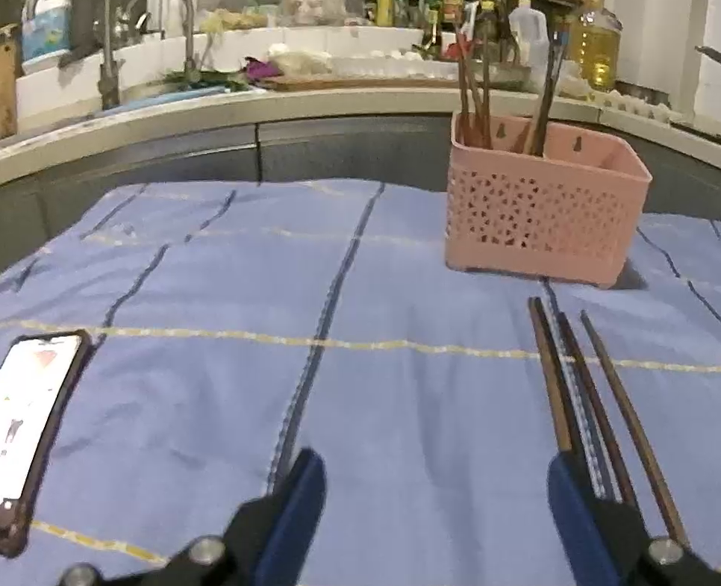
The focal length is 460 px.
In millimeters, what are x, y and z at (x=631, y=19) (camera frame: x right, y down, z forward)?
(769, -881, 1051)

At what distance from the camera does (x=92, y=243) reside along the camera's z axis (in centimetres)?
41.8

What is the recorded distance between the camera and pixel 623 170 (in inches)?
13.77

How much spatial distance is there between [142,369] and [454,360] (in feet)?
0.634

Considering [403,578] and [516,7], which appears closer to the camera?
[403,578]

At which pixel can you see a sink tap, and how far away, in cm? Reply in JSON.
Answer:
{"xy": [190, 33], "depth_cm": 90.2}

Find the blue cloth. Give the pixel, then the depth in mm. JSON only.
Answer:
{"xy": [398, 404], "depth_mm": 238}

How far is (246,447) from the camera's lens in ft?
0.696

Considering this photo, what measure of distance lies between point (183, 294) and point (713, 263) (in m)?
0.534

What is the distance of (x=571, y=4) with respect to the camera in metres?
1.058

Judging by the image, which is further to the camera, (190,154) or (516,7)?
(516,7)

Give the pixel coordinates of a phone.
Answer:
[14, 431]

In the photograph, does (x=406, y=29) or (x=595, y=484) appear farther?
(x=406, y=29)

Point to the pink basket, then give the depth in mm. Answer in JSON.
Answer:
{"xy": [544, 218], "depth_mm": 332}

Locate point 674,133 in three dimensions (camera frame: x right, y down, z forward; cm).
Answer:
(59.6, -34.2, 71.8)

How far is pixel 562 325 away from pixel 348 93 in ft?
1.866

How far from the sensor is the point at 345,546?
0.172 meters

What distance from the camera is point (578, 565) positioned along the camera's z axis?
0.232 feet

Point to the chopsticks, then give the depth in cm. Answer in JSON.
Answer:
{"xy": [603, 426], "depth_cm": 22.1}

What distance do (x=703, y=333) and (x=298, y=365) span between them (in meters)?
0.306

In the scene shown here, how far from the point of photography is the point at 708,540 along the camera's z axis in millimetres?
152

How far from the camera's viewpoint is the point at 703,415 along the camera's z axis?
0.221 m
